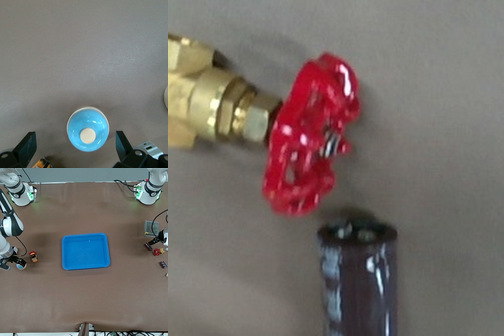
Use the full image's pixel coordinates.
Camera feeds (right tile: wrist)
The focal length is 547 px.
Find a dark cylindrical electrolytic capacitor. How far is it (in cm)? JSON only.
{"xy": [357, 305], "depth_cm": 19.3}
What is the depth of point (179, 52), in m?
0.167
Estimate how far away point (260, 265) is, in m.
0.217
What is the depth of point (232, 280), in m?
0.219
